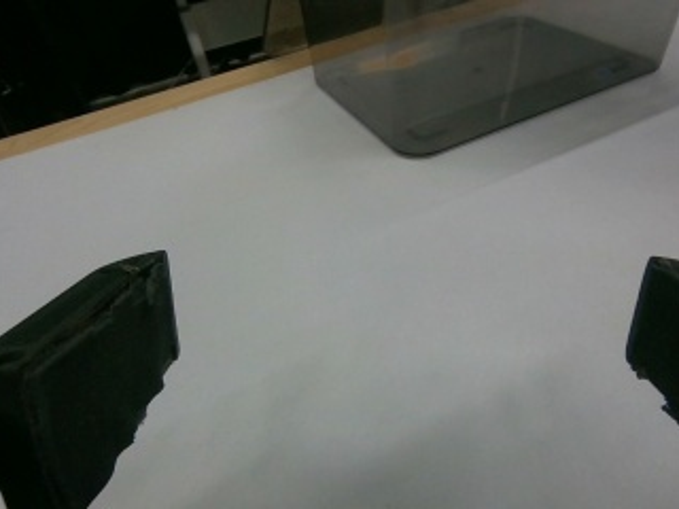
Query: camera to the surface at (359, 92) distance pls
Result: 30.5 cm
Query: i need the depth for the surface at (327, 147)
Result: 30.9 cm
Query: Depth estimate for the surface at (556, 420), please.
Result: 15.7 cm
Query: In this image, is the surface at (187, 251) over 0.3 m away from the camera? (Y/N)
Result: N
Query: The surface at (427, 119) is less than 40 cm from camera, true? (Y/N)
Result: Y
